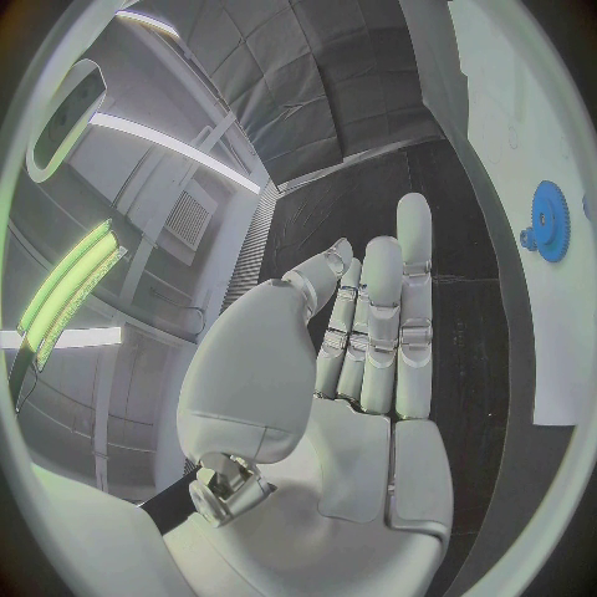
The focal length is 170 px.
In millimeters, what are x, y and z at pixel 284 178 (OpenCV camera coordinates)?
(-137, -782, 1223)

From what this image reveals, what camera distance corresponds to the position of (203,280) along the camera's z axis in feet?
5.358

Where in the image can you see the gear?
(547, 223)

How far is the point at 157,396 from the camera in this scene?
4.012ft

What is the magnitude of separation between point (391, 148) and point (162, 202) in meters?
1.855

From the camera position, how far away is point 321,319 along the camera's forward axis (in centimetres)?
76.7

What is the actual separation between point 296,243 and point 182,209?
135.0 centimetres

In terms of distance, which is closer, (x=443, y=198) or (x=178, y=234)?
(x=443, y=198)

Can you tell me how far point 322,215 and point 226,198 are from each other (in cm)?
148.3

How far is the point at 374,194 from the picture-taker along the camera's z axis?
83.4 cm

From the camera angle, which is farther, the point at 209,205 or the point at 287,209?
the point at 209,205

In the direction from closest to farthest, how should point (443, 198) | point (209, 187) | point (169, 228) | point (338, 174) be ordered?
1. point (443, 198)
2. point (338, 174)
3. point (169, 228)
4. point (209, 187)

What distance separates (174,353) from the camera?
1.388 m

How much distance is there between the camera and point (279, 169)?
116.2cm

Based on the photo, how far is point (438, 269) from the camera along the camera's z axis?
1.883 ft

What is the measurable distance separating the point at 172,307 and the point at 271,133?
5.013 feet

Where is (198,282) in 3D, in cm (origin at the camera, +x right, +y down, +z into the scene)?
(-109.7, -14.8, 160.9)

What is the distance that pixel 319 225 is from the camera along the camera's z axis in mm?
994
